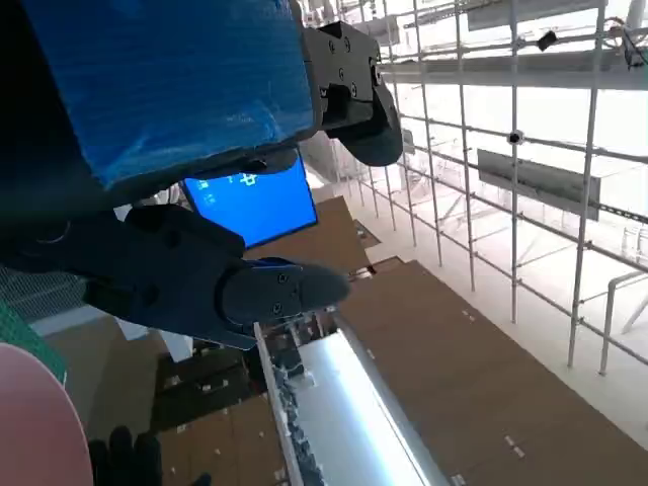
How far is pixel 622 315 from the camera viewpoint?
8.059ft

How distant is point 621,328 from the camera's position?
2445 millimetres

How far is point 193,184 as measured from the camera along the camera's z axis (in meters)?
1.03

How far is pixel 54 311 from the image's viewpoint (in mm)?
1058

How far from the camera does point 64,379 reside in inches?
20.36

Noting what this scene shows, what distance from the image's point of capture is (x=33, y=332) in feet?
1.62

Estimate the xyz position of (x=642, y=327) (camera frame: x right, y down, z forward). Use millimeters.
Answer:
(1937, 497, 2382)

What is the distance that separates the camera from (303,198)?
116.5cm

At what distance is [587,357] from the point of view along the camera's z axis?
256.7cm

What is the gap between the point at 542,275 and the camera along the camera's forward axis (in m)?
2.98
